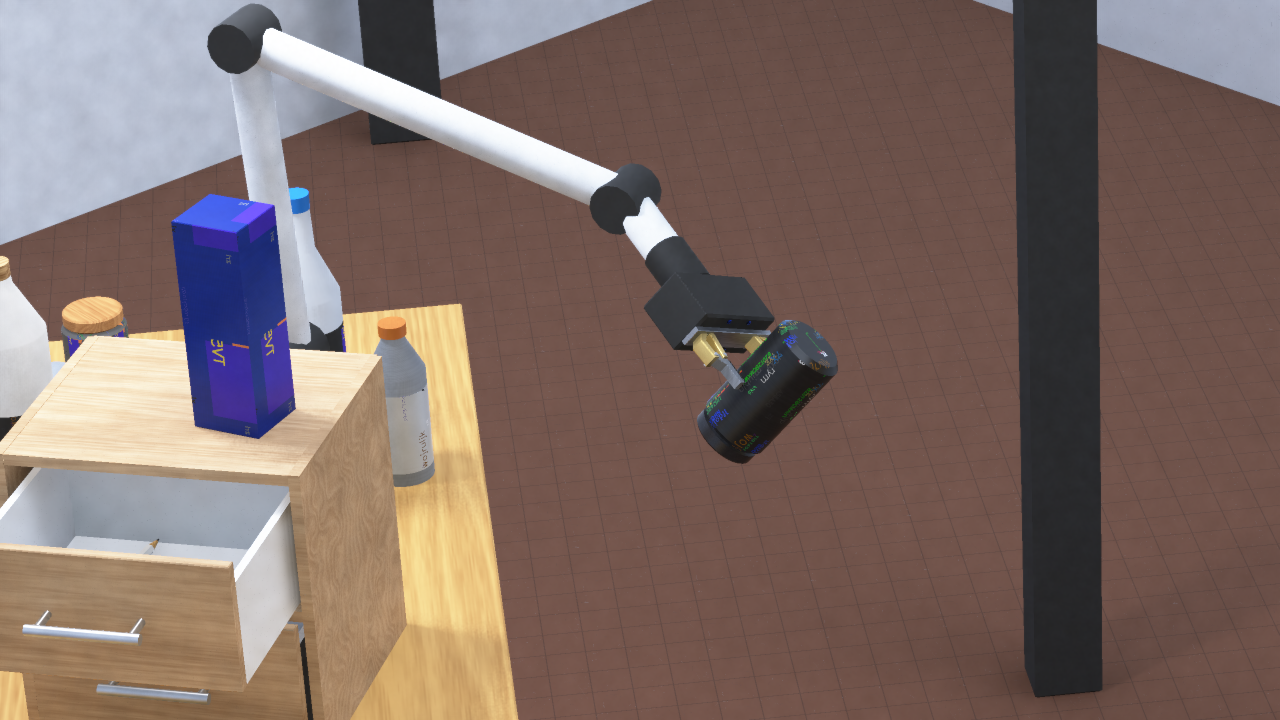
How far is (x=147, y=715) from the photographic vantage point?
3997 mm

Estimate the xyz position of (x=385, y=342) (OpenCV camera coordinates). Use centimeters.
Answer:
(-26.7, -1.8, 440.1)

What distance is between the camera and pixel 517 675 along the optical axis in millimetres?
5805

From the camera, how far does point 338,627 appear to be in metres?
3.983

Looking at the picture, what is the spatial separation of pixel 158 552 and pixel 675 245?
0.593m

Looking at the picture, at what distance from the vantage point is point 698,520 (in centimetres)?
617.4

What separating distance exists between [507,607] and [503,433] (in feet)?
1.769

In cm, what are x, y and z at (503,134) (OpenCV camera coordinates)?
(-13.6, -22.5, 417.9)

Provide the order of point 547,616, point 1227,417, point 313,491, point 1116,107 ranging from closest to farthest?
point 313,491
point 547,616
point 1227,417
point 1116,107

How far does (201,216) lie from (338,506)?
0.313 m

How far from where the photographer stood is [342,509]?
3.971 m

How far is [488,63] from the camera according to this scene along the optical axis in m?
7.799

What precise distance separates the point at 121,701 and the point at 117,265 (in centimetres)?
315.5

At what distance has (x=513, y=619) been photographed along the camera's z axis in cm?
594.4

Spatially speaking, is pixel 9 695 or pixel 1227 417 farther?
pixel 1227 417

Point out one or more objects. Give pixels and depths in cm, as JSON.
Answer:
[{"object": "box", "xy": [234, 315], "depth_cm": 386.4}, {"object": "jar", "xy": [768, 391], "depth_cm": 405.7}]

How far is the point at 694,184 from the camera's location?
285.63 inches

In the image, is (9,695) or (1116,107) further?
(1116,107)
